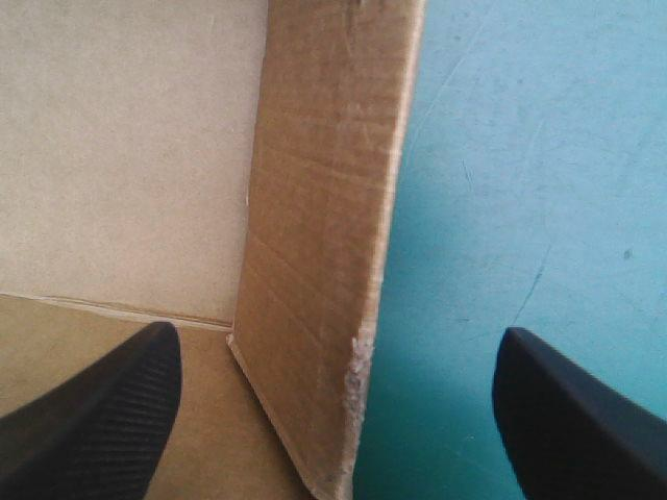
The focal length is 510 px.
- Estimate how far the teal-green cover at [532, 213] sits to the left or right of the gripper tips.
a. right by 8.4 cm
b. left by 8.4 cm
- a. right by 8.4 cm
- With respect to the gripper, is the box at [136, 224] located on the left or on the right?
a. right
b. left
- b. left
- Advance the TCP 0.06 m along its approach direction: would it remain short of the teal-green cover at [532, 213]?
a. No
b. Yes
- b. Yes
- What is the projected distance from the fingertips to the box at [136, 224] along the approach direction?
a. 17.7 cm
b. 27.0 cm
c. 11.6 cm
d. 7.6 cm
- c. 11.6 cm
